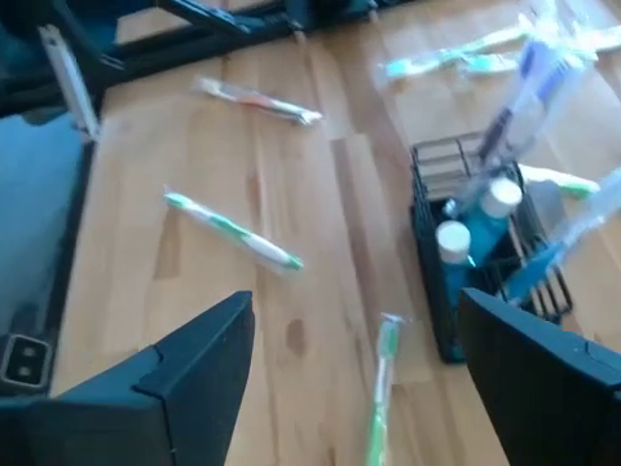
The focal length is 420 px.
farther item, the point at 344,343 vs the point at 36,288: the point at 36,288
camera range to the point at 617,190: 22.3 cm
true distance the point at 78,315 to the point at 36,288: 7.2 cm
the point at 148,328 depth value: 42.0 cm
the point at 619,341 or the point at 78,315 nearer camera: the point at 619,341
